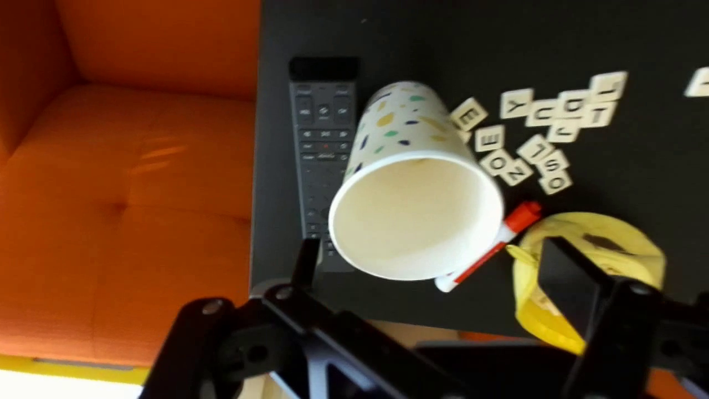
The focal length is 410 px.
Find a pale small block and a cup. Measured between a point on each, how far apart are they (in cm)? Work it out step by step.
Pale small block: pixel (606, 85), depth ≈ 27.5 cm
Cup: pixel (414, 220), depth ≈ 25.9 cm
Difference in the image plane ≈ 16.1 cm
Depth difference = 27.5 - 25.9 = 1.6 cm
Total distance = sqrt(difference in the image plane^2 + depth difference^2) = sqrt(16.1^2 + 1.6^2) = 16.2 cm
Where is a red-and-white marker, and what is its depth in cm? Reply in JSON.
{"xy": [525, 215], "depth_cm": 33.8}
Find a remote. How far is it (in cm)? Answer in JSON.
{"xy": [323, 98], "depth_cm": 26.8}
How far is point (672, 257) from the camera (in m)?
0.384
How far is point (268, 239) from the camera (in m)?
0.376
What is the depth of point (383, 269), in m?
0.237
